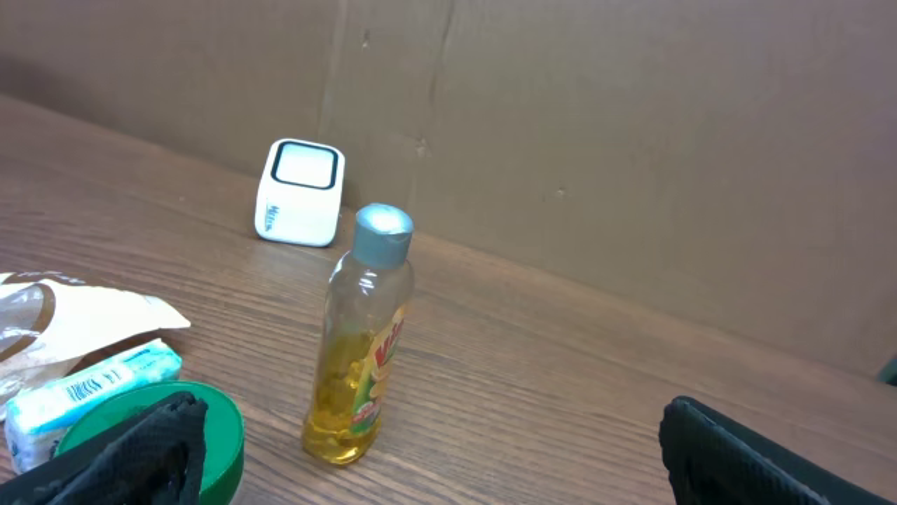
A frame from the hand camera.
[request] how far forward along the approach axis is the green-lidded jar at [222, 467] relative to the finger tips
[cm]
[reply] 5.5 cm
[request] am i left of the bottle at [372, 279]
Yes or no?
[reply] No
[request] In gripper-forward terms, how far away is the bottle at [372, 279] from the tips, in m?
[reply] 0.139 m
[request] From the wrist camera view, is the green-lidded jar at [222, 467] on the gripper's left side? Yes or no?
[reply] Yes
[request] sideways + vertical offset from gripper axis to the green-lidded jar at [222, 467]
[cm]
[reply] 8.9 cm left, then 8.2 cm down
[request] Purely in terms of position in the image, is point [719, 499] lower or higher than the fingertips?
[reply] Lower
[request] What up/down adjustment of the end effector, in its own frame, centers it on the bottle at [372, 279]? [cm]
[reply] 4.2 cm down
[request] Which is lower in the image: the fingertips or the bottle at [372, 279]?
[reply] The fingertips
